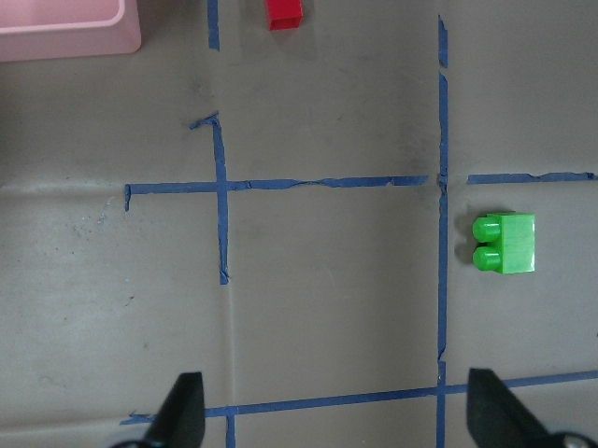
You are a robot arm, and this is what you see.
Going by the picture from the wrist, should the gripper shift up or shift down to point at the red block at (285, 14)?
=> Up
How far from the camera would you say the red block at (285, 14) is? Answer in centimeters.
=> 40.2 centimetres
fingertips to the green block at (505, 243), forward component along the gripper's axis only? Answer in centimeters.
=> 29.7 centimetres
what's the side-to-side gap from the fingers to the green block at (505, 243)
Answer in centimeters.
=> 20.0 centimetres right
